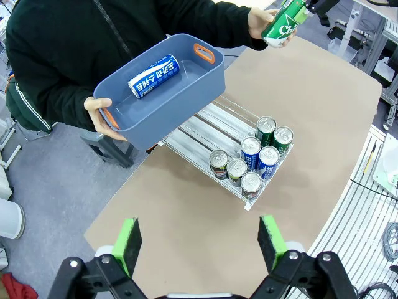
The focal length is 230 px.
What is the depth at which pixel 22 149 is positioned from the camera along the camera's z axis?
208.5cm

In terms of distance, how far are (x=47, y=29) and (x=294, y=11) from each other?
0.59m

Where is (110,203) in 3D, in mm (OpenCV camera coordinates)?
(-307, 179, 712)

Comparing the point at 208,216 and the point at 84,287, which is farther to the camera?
the point at 208,216

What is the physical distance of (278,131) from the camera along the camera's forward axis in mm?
556

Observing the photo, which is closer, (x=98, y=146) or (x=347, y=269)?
(x=347, y=269)

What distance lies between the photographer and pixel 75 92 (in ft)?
1.71

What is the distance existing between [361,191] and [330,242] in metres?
0.23

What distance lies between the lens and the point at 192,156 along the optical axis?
72.0 cm

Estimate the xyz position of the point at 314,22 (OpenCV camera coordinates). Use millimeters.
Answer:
(1382, -1547, 2118)

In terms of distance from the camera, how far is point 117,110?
1.787 ft

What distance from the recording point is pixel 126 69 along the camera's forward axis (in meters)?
0.51

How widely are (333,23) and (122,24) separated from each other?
271.0cm

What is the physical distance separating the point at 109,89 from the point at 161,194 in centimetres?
35.9

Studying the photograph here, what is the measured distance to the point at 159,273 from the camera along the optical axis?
0.60 m

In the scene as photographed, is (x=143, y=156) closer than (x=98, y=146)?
No

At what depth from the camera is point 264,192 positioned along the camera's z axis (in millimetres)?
643

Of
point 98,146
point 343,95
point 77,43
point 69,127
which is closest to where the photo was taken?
point 77,43

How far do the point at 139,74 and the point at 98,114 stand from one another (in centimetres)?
14.1

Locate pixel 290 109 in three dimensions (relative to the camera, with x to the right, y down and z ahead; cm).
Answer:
(31.5, -14.6, 72.9)

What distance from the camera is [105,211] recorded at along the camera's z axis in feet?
2.30

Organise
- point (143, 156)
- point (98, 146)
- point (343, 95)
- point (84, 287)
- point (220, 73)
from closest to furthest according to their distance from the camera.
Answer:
1. point (84, 287)
2. point (220, 73)
3. point (343, 95)
4. point (98, 146)
5. point (143, 156)

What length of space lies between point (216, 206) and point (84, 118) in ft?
1.45
